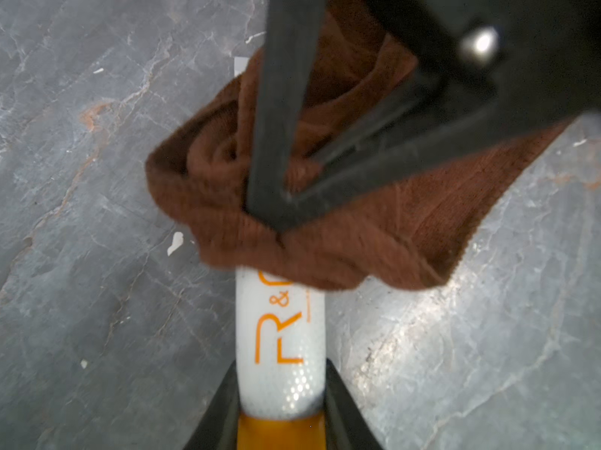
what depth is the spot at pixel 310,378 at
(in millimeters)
Estimated at 73 millimeters.
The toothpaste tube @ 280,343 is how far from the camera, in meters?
0.074 meters.
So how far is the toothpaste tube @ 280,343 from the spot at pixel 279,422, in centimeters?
Estimated: 1.8 centimeters.
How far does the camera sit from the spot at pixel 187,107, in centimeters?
The depth is 13.3 centimeters.
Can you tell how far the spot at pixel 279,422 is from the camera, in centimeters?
Looks like 6.7 centimeters.
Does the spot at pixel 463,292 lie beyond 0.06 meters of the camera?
yes
